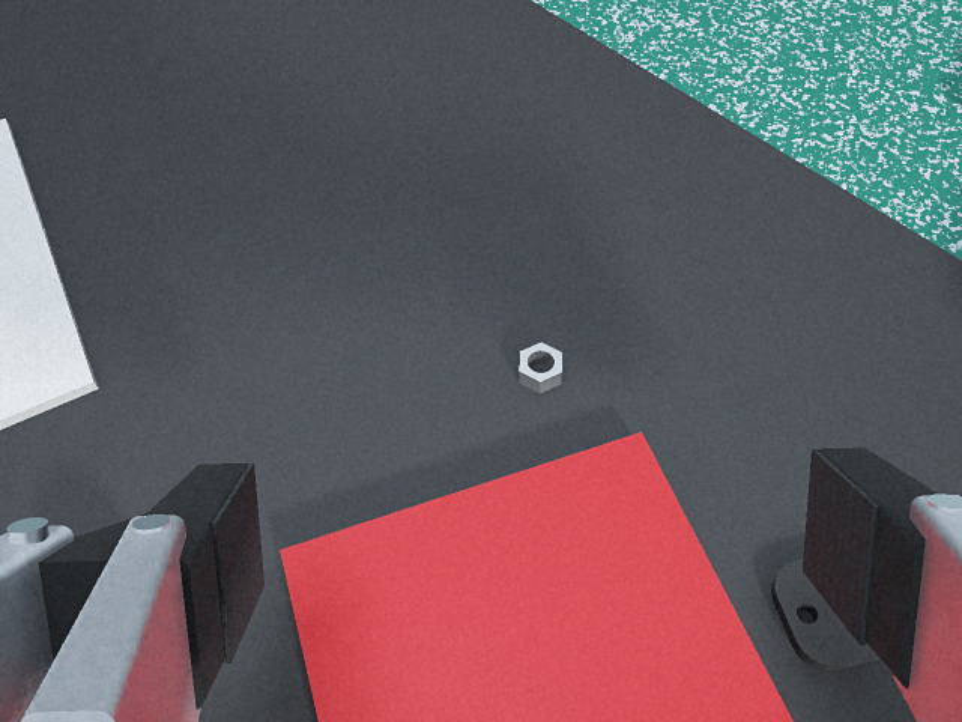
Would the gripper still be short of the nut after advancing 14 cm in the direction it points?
No.
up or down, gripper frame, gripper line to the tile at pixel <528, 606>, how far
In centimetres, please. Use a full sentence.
According to the wrist camera, the tile at pixel <528, 606> sits relative to the claw's center line at 2.9 cm down.
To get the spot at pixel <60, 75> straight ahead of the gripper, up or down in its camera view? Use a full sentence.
To point straight at the spot at pixel <60, 75>, the robot's hand shifts in its camera picture up.
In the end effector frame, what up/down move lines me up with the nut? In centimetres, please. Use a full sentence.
In tool coordinates, the vertical delta from the gripper's pointing axis to the nut is 0.8 cm up.
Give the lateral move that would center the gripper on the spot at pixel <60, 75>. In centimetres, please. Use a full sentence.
Lining my fingers up with the spot at pixel <60, 75> takes a sideways move of 13.8 cm left.
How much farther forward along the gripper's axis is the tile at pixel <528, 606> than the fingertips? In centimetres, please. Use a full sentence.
In the gripper's forward direction, the gap from the tips to the tile at pixel <528, 606> measures 2.3 cm.
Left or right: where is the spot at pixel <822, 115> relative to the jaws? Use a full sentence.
Horizontally, the spot at pixel <822, 115> is offset from the gripper to the right.
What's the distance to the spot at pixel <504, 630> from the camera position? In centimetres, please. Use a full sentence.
The spot at pixel <504, 630> has a depth from the camera of 16.9 cm.
